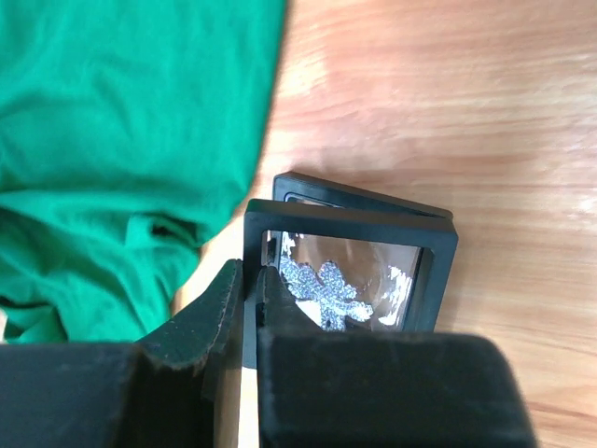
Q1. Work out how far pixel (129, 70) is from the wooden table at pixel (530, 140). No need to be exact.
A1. 7 inches

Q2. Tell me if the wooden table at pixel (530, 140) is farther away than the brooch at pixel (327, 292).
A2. no

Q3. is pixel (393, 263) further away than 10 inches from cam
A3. no

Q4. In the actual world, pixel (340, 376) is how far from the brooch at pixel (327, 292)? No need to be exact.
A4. 5 inches

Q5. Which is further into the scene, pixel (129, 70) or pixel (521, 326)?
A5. pixel (129, 70)

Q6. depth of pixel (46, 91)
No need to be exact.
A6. 8 inches

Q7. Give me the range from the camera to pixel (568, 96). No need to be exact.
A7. 5 inches

